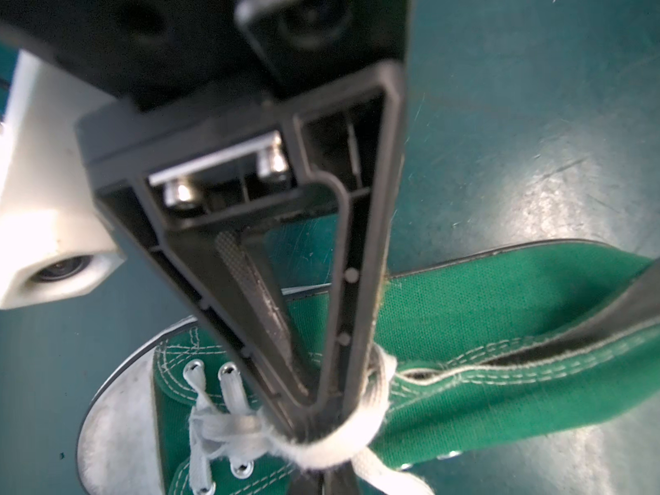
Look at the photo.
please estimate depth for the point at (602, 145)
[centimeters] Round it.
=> 14
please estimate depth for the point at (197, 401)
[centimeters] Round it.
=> 11
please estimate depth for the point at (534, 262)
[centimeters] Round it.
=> 11
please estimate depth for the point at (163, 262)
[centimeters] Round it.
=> 6
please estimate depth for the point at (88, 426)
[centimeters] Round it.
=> 12
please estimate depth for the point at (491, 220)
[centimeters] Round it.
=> 15
